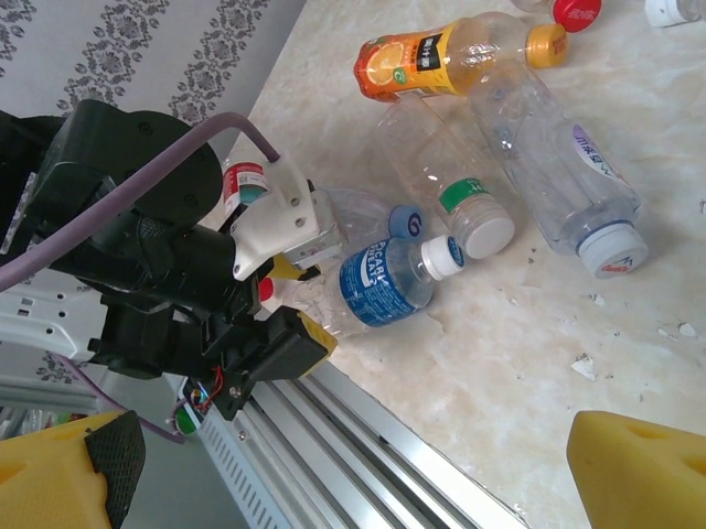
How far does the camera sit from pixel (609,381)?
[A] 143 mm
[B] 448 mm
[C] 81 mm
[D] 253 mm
D
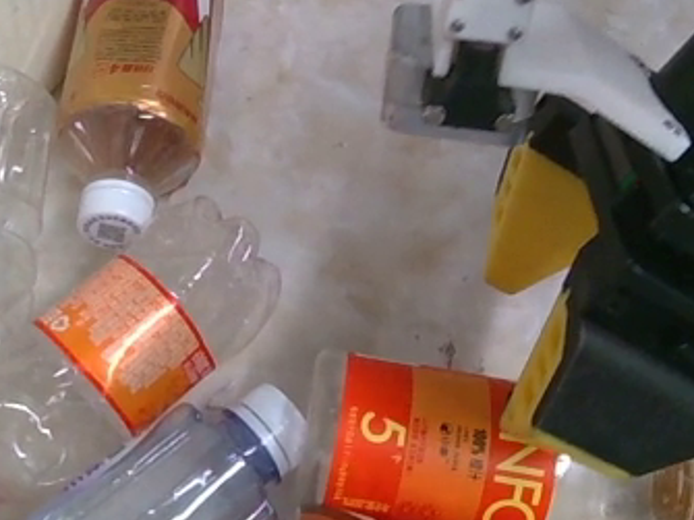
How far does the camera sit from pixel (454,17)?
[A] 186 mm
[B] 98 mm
A
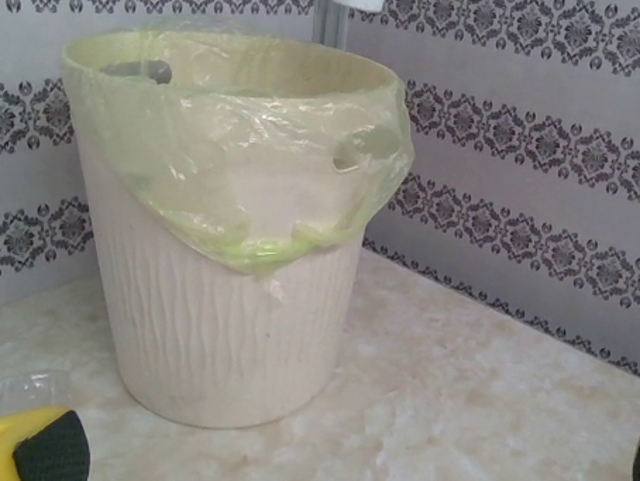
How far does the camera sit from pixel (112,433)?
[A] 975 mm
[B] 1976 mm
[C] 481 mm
C
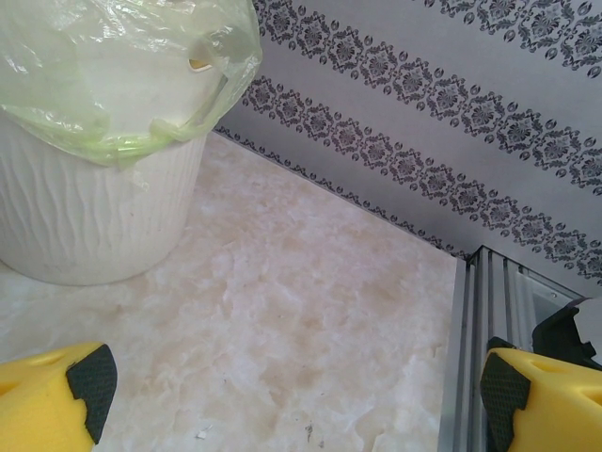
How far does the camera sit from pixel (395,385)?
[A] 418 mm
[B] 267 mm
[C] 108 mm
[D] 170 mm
A
